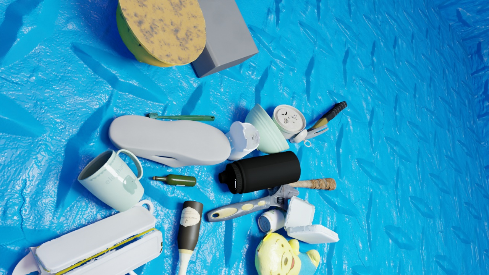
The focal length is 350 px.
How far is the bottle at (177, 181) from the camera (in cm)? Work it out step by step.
Edge pixels: (152, 177), (196, 182)
Real span across the line of sight ≈ 10.0 cm
Span in the image = √((196 − 152)² + (182 − 177)²) = 44 px
Distance = focal length × real span / span in the image = 350 × 10.0 / 44 = 79.5 cm
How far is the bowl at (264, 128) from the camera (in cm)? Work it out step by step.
Edge pixels: (255, 104), (284, 150)
Real span across the line of sight ≈ 14.9 cm
Span in the image = √((284 − 255)² + (150 − 104)²) = 54 px
Distance = focal length × real span / span in the image = 350 × 14.9 / 54 = 96.6 cm
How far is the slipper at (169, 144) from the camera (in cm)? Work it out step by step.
Edge pixels: (108, 136), (230, 148)
Real span across the line of sight ≈ 27.6 cm
Span in the image = √((230 − 108)² + (148 − 136)²) = 123 px
Distance = focal length × real span / span in the image = 350 × 27.6 / 123 = 78.5 cm
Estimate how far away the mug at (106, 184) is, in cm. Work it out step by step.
Edge pixels: (93, 158), (139, 201)
Real span across the line of sight ≈ 12.2 cm
Span in the image = √((139 − 93)² + (201 − 158)²) = 63 px
Distance = focal length × real span / span in the image = 350 × 12.2 / 63 = 67.8 cm
